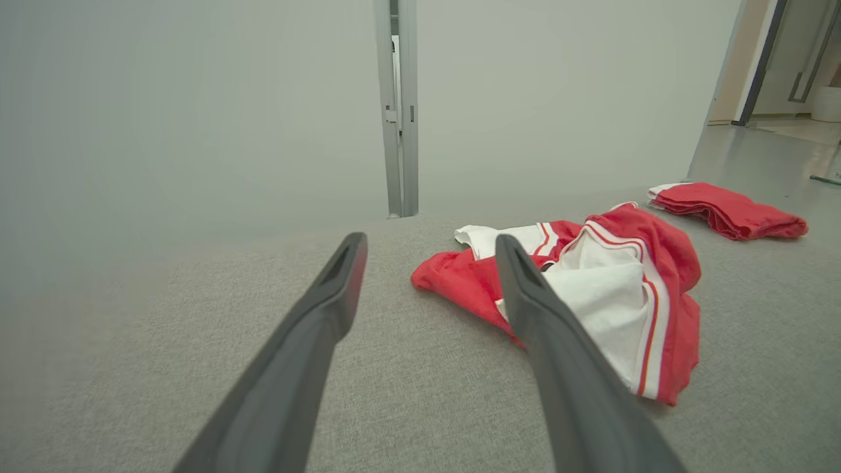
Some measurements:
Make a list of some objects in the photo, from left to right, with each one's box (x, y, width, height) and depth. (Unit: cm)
red and white cloth: [411, 203, 290, 202]; 22.8 cm
folded red cloth: [648, 183, 160, 57]; 42.8 cm

